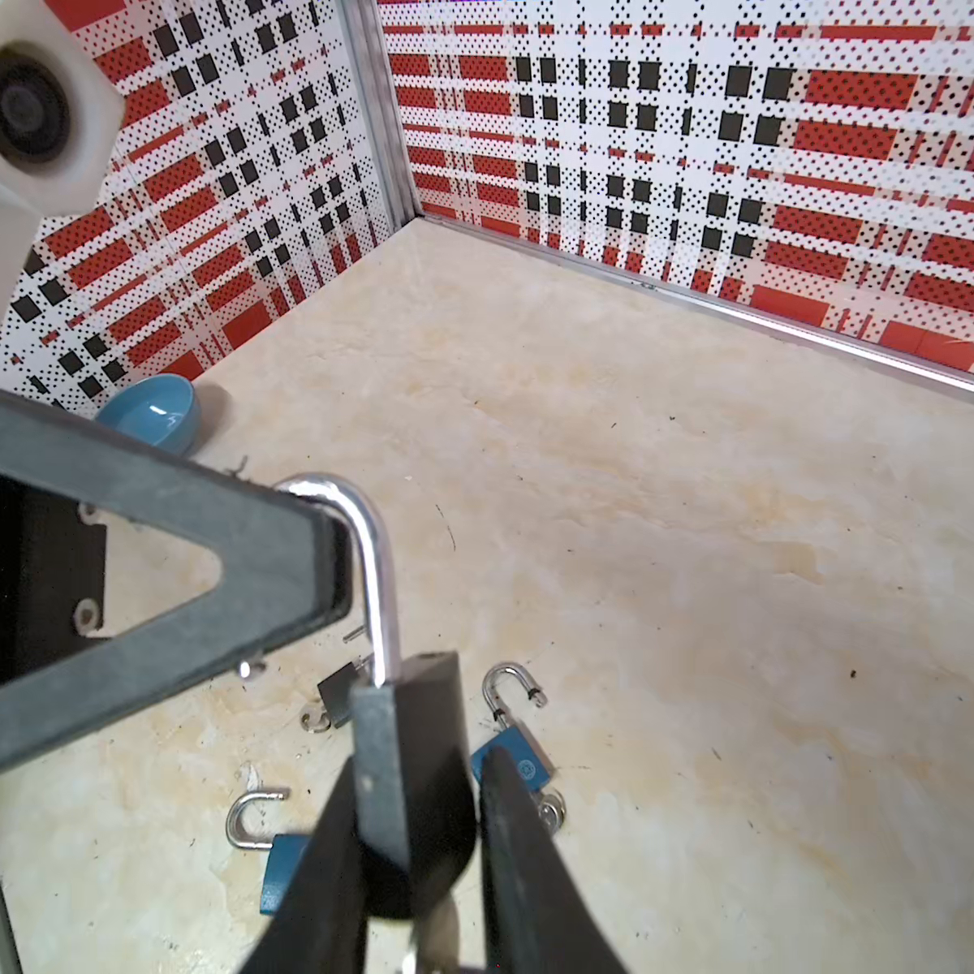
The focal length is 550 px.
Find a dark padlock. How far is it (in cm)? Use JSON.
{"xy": [417, 826], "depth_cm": 7.6}
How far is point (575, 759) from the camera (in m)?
0.329
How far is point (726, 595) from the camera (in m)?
0.368
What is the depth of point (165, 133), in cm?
58.5
